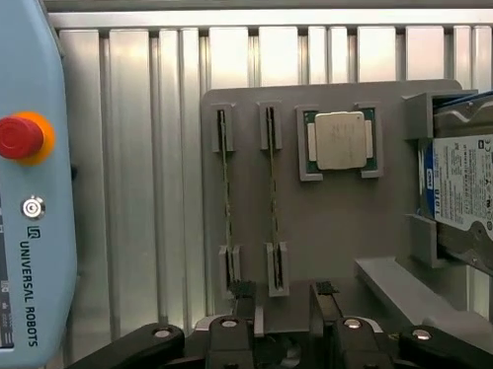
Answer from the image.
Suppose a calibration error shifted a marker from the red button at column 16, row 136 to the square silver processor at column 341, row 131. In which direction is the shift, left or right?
right
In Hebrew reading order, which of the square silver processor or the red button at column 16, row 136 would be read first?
the square silver processor
